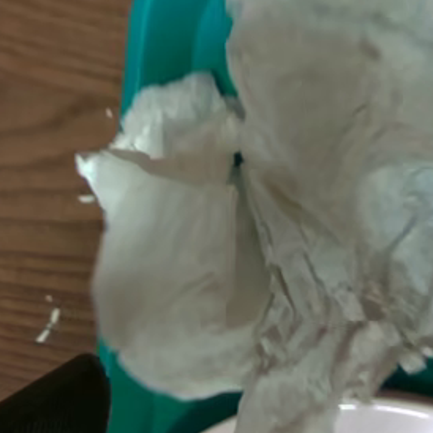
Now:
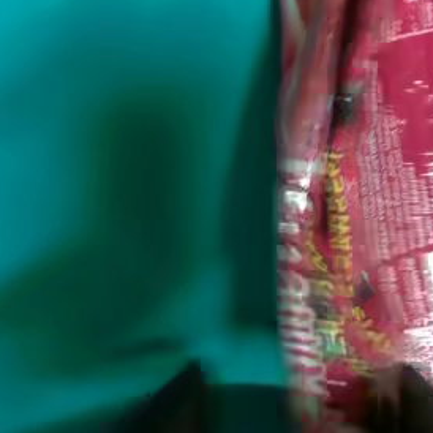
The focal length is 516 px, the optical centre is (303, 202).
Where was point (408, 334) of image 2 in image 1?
out of view
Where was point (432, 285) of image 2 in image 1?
out of view
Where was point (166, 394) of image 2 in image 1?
on the gripper
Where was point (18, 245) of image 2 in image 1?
hidden
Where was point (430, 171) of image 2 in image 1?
out of view
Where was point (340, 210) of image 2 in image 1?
out of view
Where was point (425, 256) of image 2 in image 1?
out of view
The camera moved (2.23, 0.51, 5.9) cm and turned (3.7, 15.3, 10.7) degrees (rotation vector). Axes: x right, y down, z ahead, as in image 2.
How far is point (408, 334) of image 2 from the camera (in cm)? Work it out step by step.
Same point in image 1: out of view, so can't triangulate
Estimated depth: about 9.9 cm
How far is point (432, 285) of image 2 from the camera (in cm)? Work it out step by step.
Same point in image 1: out of view, so can't triangulate
Estimated depth: about 9.9 cm
